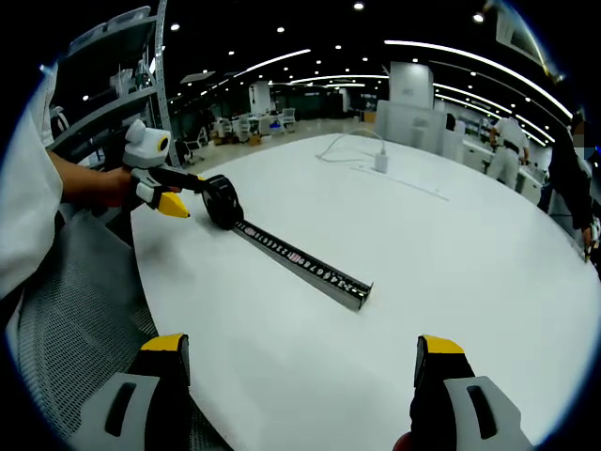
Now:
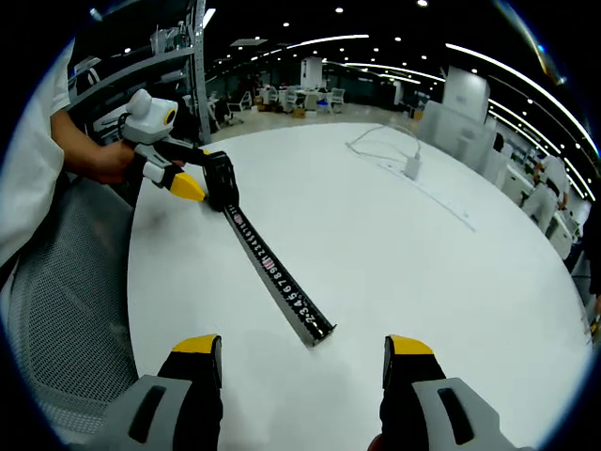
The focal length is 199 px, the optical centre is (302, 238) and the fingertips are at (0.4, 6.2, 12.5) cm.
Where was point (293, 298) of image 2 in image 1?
[327, 277]
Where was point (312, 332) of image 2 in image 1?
[355, 296]
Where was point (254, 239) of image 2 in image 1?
[273, 242]
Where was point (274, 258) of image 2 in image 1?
[299, 252]
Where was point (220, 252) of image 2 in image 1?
[243, 262]
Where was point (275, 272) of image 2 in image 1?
[304, 262]
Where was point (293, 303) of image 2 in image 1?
[329, 281]
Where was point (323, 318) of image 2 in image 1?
[359, 283]
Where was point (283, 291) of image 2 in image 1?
[317, 274]
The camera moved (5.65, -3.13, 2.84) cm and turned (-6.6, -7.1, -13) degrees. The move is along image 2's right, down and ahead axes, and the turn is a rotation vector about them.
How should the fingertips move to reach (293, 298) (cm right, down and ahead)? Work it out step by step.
In image 1: (327, 277)
Lens distortion: small
Without the rotation = (327, 277) rotated by (6.6, 7.1, 13) degrees = (345, 262)
Disparity in x = 345 - 293 = 52 px
Pixels from centre = 345 - 302 = 43 px
Depth = (focal length × move right - pixels from centre × move ahead) / disparity = (199 × 5.65 - 43 × 2.84) / 52 = (1124.35 - 122.12) / 52 = 1002.23 / 52 = 19.3 cm
Right of the camera ≈ -0.9 cm
Down from the camera ≈ 6.0 cm
Offset = (right, down, depth) - fingertips = (-0.9, 6.0, 19.3) - (0.4, 6.2, 12.5) = (-1.3, -0.2, 6.8) cm
Between the fingers? no
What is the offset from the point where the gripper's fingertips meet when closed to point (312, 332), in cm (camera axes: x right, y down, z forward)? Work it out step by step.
In image 1: (355, 296)
Lens distortion: small
Without the rotation = (355, 296) rotated by (6.6, 7.1, 13) degrees = (368, 287)
Disparity in x = 368 - 312 = 56 px
Pixels from centre = 368 - 302 = 66 px
Depth = (focal length × move right - pixels from centre × move ahead) / disparity = (199 × 5.65 - 66 × 2.84) / 56 = (1124.35 - 187.44) / 56 = 936.91 / 56 = 16.7 cm
Right of the camera ≈ 0.9 cm
Down from the camera ≈ 8.5 cm
Offset = (right, down, depth) - fingertips = (0.9, 8.5, 16.7) - (0.4, 6.2, 12.5) = (0.5, 2.3, 4.2) cm
Between the fingers? no
